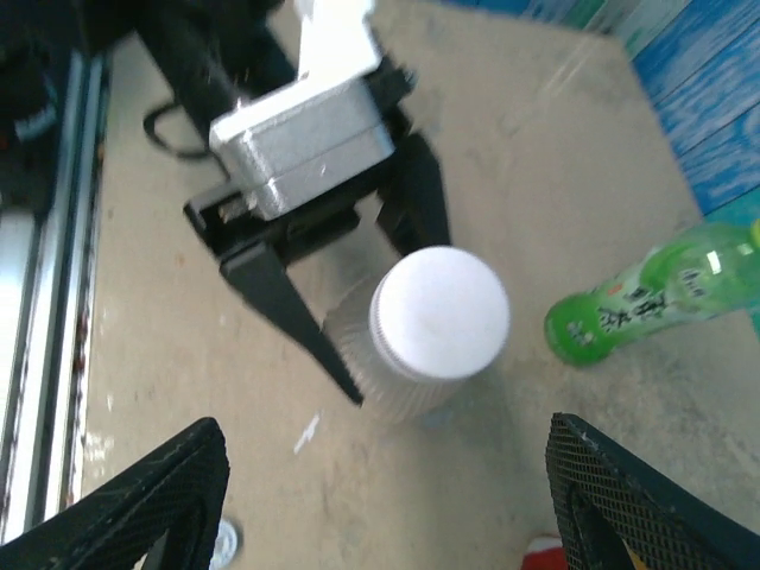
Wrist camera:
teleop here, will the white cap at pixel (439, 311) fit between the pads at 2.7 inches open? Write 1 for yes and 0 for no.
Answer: 1
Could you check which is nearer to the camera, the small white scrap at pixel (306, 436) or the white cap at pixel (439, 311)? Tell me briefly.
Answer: The white cap, it seems.
